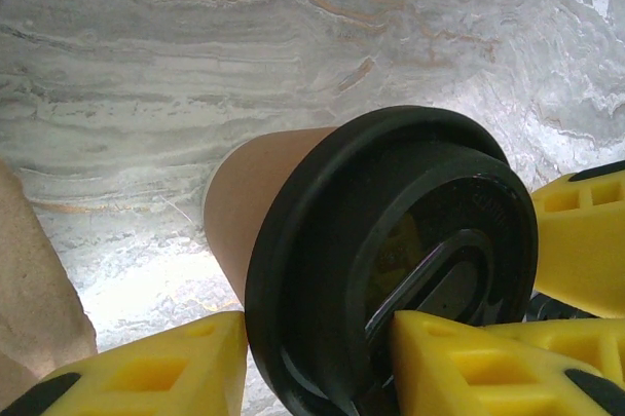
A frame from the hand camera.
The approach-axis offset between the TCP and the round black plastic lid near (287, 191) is 1.1 centimeters.
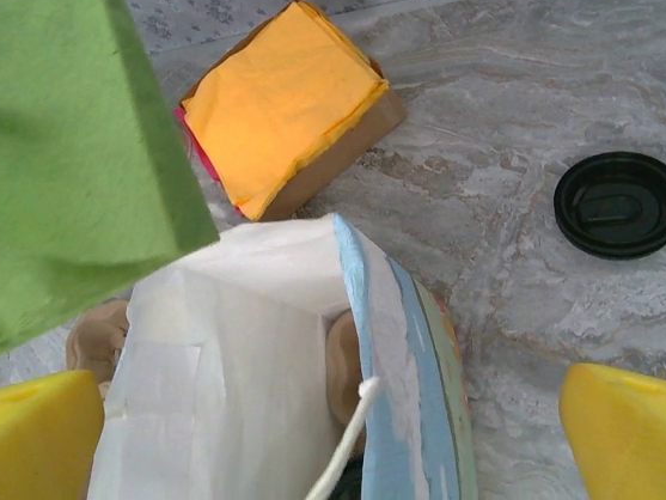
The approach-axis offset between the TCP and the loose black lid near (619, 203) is 27.8 centimeters.
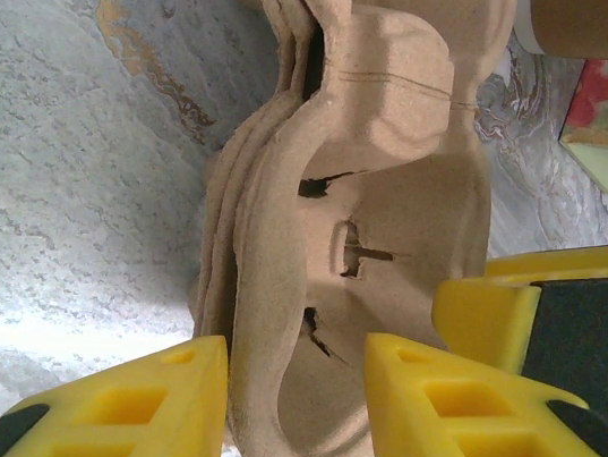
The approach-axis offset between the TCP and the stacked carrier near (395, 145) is 3.6 centimeters.
